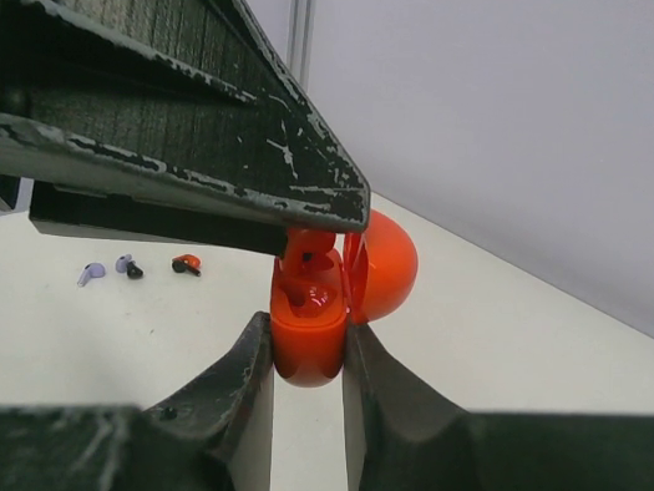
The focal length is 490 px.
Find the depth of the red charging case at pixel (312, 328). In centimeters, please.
11.9 centimeters.
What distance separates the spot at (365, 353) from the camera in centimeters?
10.9 centimeters.
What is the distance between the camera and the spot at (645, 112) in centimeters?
50.9 centimeters.
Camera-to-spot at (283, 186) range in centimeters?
10.5 centimeters.
